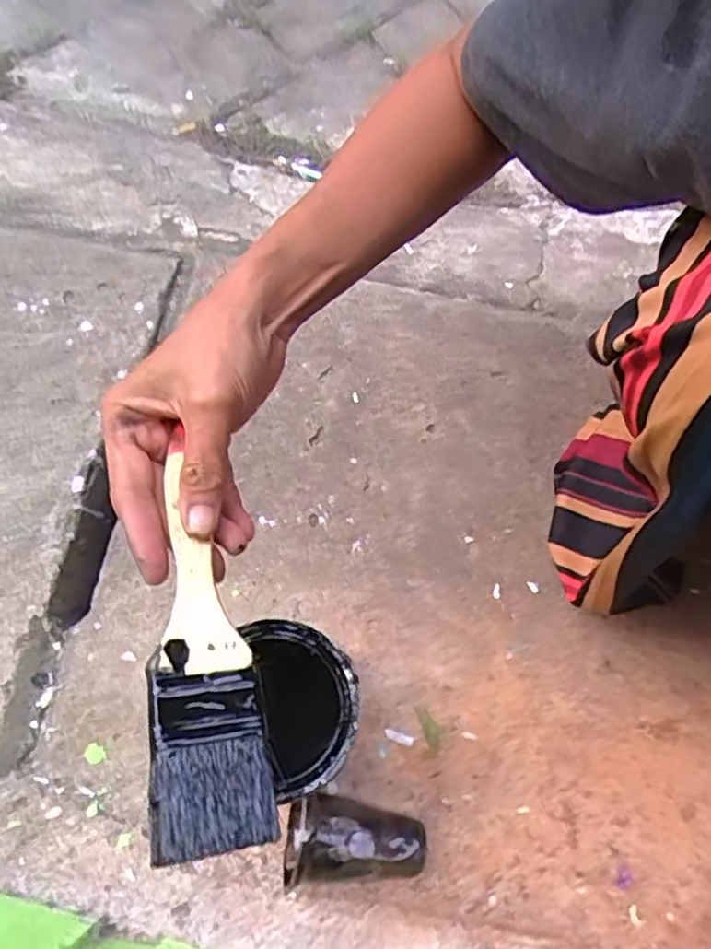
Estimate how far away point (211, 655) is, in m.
0.28
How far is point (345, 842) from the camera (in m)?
0.45
